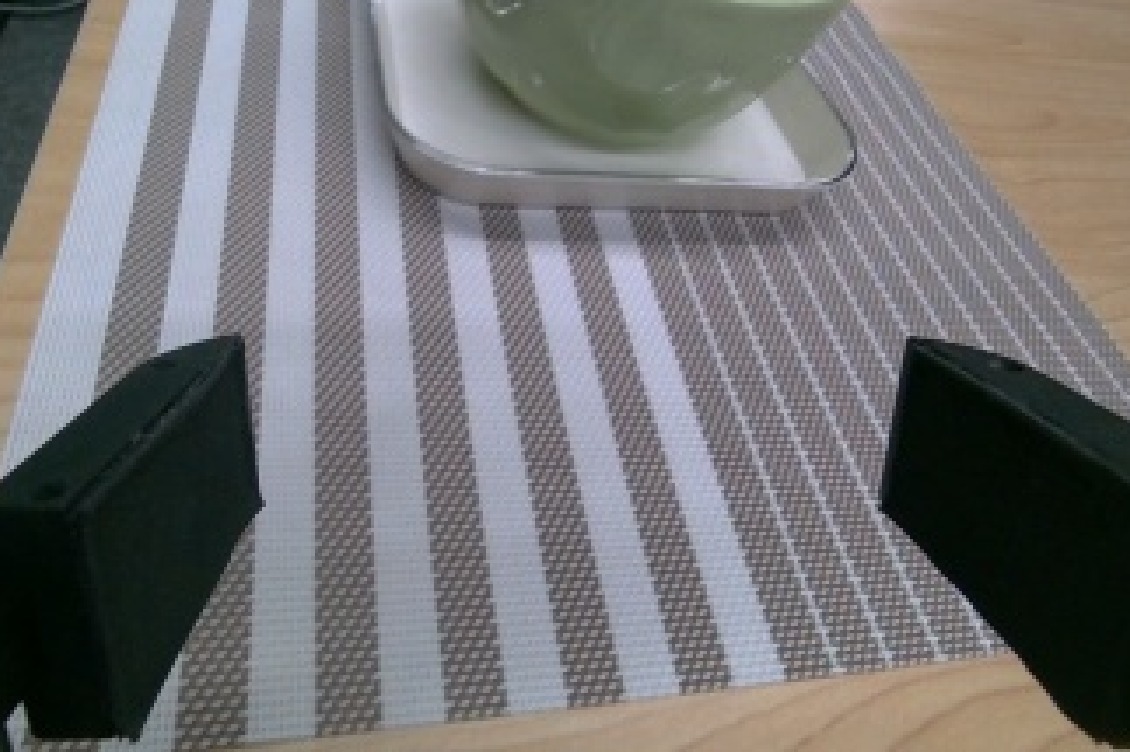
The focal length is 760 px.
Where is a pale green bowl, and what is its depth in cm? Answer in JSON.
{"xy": [645, 12], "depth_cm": 17.9}
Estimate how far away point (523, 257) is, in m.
0.207
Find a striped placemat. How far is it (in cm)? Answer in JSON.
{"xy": [571, 393], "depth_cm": 18.2}
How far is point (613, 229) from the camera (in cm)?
22.1
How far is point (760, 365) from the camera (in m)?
0.199
